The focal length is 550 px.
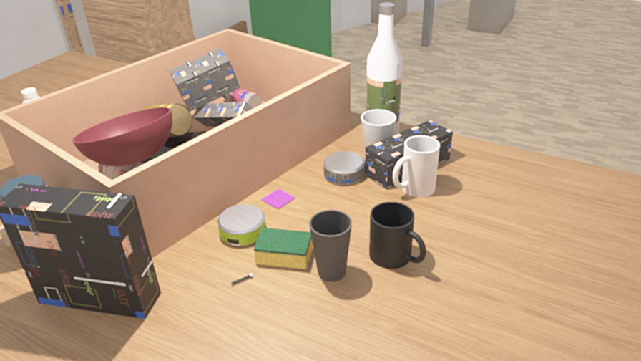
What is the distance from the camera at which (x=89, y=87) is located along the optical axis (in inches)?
45.85

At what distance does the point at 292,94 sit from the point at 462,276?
1.568 feet

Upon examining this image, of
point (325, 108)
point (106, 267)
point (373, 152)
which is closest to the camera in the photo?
point (106, 267)

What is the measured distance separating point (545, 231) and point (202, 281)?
604mm

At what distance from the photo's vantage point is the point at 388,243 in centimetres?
87.7

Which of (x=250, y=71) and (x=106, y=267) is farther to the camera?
(x=250, y=71)

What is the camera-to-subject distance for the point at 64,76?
5.325 ft

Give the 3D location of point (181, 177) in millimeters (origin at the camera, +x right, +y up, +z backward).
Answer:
(-238, 4, -935)

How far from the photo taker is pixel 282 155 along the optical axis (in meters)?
1.13

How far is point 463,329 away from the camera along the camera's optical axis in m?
0.80

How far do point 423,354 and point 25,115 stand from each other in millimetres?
877

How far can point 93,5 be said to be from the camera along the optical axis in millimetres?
2385

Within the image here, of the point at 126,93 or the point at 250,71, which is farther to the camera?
the point at 250,71

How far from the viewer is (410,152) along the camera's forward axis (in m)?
1.03

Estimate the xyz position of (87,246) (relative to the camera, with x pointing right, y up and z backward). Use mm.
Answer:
(-326, -92, -765)

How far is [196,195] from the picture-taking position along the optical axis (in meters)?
0.98

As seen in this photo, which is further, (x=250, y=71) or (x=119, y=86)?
(x=250, y=71)

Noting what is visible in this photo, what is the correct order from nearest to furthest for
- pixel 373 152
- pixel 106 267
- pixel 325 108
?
pixel 106 267
pixel 373 152
pixel 325 108

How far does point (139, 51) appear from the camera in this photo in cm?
239.3

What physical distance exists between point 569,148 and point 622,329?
2.08 m

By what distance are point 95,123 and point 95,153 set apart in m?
0.28

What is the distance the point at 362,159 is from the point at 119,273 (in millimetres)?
536

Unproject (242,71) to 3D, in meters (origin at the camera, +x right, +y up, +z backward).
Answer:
(-0.204, 0.287, -1.439)
